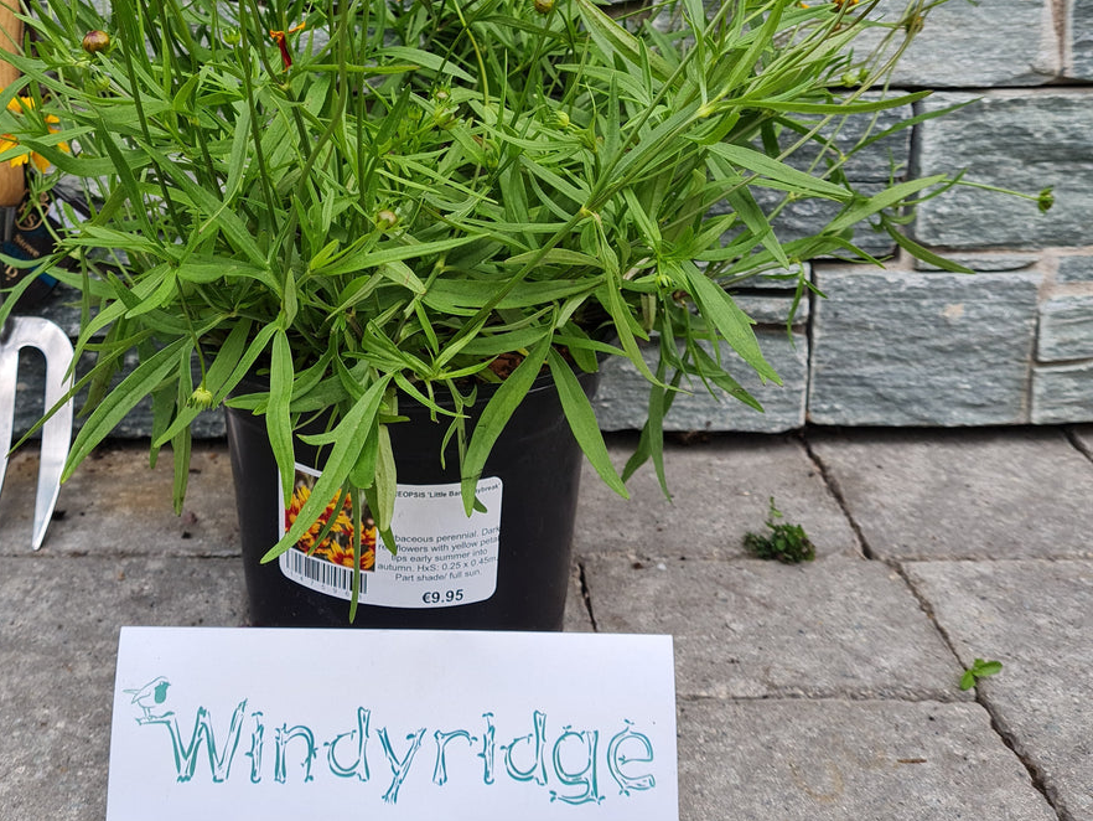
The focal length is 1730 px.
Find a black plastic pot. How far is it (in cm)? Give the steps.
Position in the image: (443, 533)
Endpoints: (244, 552), (574, 511)
Size in the image = √((574 - 244)² + (552 - 511)²) = 333 px
True size ≈ 14.5 cm
Distance = focal length × true size / size in the image = 1730 × 14.5 / 333 = 75.3 cm
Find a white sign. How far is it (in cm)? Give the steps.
Position in the image: (395, 733)
Endpoints: (115, 728), (673, 737)
Size in the image = √((673 - 115)² + (737 - 728)²) = 558 px
True size ≈ 23.1 cm
Distance = focal length × true size / size in the image = 1730 × 23.1 / 558 = 71.6 cm
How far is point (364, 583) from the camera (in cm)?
74.3
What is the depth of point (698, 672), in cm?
80.5
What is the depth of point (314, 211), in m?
0.670
